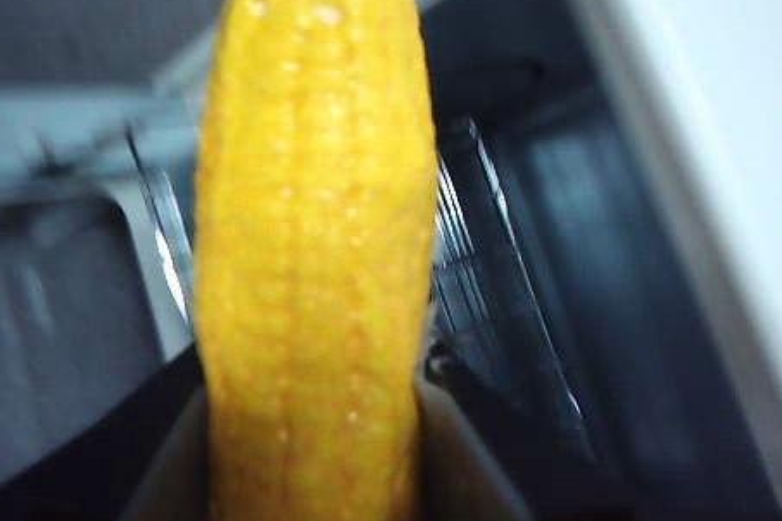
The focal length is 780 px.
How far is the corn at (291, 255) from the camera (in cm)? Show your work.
True span ≈ 3.2 cm
Edges: (194, 255), (432, 255)
Span in the image = 432 − 194 = 238 px
Distance = focal length × true span ÷ span in the image = 780 × 3.2 ÷ 238 = 10.5 cm
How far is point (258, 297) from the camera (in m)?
0.098
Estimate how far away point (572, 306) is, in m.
0.445
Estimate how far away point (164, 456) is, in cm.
9.1
